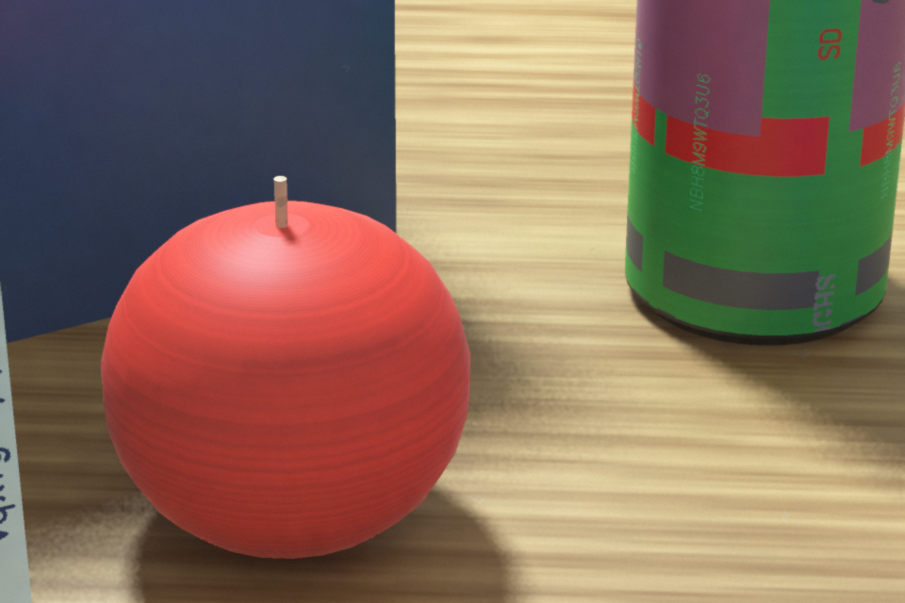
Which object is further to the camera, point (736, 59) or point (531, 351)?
point (531, 351)

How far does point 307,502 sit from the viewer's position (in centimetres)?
44.0

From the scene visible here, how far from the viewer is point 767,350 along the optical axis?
1.813ft

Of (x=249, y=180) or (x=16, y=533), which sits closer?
(x=16, y=533)

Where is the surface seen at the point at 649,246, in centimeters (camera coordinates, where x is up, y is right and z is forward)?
(1.4, 4.8, 55.6)

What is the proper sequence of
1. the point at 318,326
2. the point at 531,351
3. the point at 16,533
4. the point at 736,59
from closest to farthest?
the point at 16,533
the point at 318,326
the point at 736,59
the point at 531,351

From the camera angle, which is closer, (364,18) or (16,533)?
(16,533)

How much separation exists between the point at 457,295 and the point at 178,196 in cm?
7.5

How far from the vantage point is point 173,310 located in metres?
0.441

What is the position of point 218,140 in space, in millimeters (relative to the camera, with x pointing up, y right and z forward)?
(40, -58, 561)

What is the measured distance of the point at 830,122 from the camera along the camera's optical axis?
0.525 metres

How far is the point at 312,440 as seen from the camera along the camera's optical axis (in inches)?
17.08

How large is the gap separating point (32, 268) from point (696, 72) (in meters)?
0.166

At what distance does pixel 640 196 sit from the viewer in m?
0.556

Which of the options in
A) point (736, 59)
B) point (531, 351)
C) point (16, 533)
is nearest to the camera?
point (16, 533)

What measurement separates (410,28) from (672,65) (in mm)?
227

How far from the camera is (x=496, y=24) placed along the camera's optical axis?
2.456 feet

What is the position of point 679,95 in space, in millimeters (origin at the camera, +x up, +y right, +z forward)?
(48, 53, 531)

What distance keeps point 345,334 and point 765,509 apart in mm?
110

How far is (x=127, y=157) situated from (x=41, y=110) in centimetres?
2.6

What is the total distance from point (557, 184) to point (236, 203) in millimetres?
107

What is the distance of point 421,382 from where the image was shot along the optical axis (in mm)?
444

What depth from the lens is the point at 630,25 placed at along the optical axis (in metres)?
0.748
